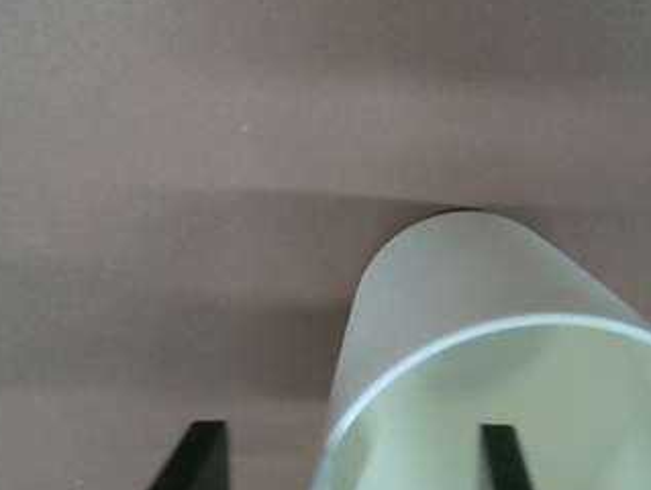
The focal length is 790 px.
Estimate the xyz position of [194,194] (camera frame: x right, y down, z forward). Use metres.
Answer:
(-0.032, -0.013, 0.201)

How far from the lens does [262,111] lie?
193 millimetres

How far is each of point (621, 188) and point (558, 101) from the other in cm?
3.0

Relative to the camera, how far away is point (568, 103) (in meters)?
0.192

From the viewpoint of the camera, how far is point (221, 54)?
0.188m

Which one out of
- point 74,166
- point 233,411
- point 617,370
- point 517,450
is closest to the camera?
point 517,450

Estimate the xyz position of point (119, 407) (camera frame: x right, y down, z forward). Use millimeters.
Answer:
(-55, 43, 223)

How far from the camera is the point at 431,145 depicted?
196 millimetres

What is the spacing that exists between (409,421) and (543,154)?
77 millimetres

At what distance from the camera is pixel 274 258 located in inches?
8.16

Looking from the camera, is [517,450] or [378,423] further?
[378,423]

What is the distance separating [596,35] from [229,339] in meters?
0.123

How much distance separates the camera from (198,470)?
147 millimetres

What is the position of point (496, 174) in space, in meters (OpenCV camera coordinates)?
(0.044, -0.018, 0.199)

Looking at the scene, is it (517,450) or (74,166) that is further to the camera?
(74,166)

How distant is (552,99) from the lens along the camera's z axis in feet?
0.630

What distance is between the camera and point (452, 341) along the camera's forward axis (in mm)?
125

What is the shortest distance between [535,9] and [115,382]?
14.6cm

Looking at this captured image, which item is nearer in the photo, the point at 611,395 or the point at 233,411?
the point at 611,395

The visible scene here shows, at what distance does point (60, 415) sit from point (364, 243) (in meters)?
0.095

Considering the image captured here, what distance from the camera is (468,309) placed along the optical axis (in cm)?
13.3

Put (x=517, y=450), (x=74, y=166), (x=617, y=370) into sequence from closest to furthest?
(x=517, y=450) → (x=617, y=370) → (x=74, y=166)

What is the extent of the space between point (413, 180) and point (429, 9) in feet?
0.140
